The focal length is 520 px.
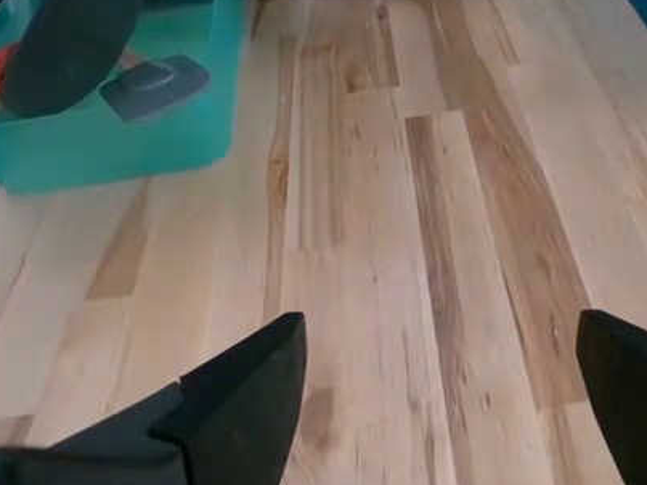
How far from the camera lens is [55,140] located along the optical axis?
1.238 feet

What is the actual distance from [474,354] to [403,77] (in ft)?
0.817

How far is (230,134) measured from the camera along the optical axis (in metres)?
0.411

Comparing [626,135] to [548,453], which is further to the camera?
[626,135]

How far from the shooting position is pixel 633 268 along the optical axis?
0.912 ft

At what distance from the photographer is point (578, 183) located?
0.322 m

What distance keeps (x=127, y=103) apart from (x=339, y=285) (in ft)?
0.556

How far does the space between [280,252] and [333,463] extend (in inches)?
5.33

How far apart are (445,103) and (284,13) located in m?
0.214

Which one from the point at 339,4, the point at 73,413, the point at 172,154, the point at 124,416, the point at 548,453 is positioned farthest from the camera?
the point at 339,4

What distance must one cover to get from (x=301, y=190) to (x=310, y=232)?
39mm

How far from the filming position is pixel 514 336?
0.271m

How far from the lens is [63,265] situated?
0.370 metres

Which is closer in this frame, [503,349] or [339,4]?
[503,349]

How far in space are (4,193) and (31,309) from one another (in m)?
0.124

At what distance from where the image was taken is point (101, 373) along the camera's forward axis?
1.030ft

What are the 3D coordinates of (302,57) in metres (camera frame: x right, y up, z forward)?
(-0.017, 0.165, 0.467)

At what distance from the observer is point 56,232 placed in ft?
1.286

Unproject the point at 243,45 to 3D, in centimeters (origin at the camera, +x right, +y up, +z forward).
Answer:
(-7.2, 18.3, 49.7)

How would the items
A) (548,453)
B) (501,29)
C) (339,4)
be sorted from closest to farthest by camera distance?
(548,453) → (501,29) → (339,4)

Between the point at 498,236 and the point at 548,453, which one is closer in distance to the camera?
the point at 548,453

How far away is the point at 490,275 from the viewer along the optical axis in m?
0.296

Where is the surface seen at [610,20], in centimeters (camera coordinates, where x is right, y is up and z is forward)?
(25.0, 19.5, 41.9)
